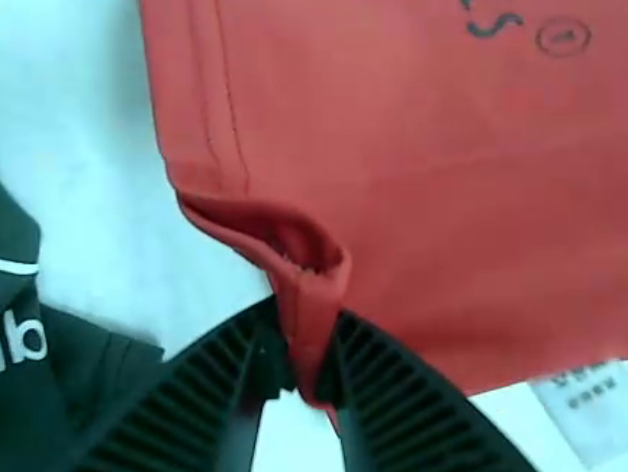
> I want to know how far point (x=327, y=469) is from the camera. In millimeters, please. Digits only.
240
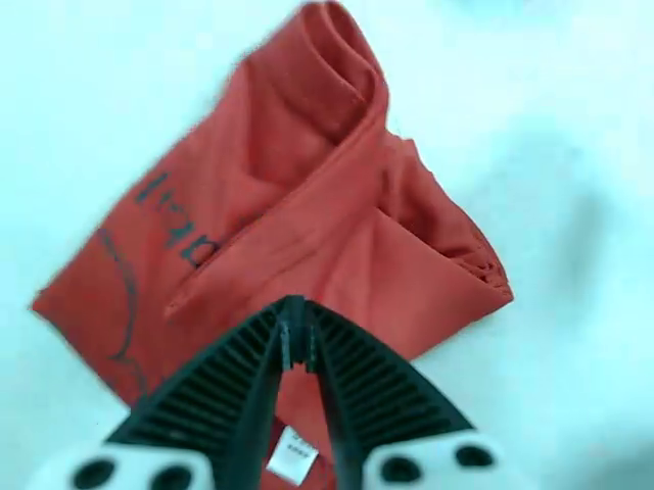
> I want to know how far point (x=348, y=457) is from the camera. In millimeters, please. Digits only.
82
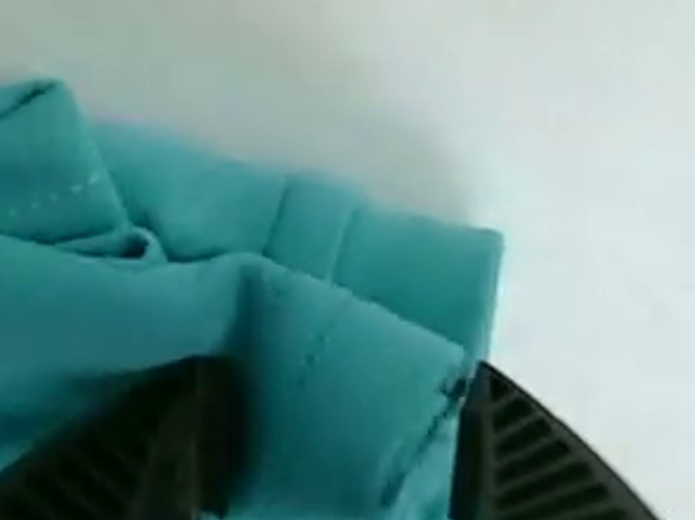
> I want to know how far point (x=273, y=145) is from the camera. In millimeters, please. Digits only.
132
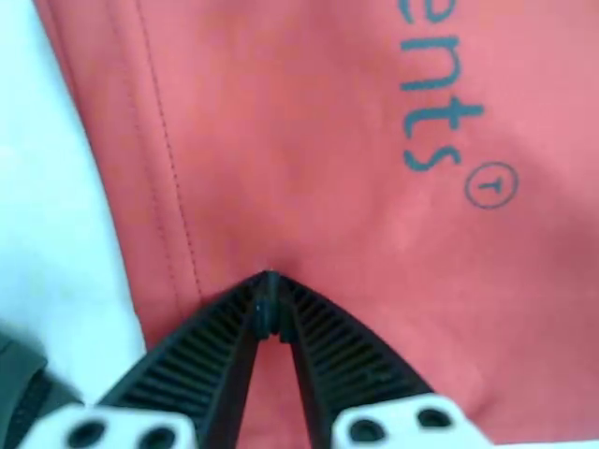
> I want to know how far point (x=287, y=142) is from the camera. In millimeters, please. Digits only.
118
